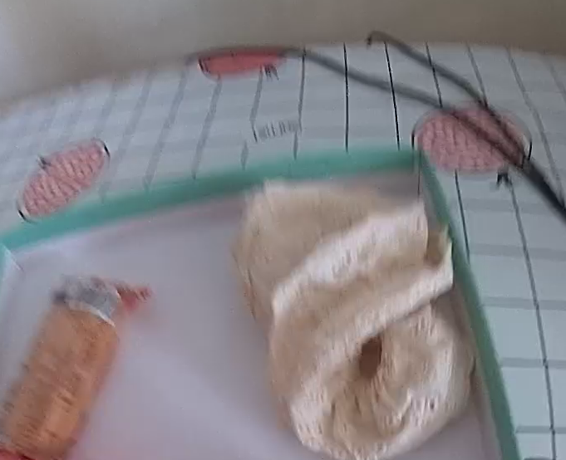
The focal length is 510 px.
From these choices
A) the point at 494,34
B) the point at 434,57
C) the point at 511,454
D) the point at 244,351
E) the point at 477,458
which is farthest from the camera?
the point at 494,34

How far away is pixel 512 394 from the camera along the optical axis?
0.603 feet

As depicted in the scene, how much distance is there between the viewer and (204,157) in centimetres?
30.8

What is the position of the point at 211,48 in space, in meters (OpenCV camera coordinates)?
(-0.064, -0.173, 0.456)

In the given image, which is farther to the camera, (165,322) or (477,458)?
(165,322)

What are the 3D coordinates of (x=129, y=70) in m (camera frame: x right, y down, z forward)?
(-0.148, -0.166, 0.479)

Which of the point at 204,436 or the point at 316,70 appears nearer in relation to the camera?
the point at 204,436

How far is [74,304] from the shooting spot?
214mm

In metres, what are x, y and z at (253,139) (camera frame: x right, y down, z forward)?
(-0.018, -0.057, 0.311)

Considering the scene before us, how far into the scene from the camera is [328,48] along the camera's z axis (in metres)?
0.37

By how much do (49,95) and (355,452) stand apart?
0.40 m

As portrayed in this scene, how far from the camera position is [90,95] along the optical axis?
394 millimetres

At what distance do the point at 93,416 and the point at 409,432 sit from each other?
137mm

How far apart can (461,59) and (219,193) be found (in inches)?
8.11

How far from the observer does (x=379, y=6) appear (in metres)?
0.40

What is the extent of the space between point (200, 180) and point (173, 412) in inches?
4.44

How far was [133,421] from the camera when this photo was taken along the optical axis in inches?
7.87

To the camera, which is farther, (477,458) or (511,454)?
(477,458)

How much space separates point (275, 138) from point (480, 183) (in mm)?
122

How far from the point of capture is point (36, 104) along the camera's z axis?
16.31 inches

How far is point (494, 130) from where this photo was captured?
0.28 m

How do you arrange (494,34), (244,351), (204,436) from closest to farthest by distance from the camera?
1. (204,436)
2. (244,351)
3. (494,34)

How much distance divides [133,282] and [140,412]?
0.231ft
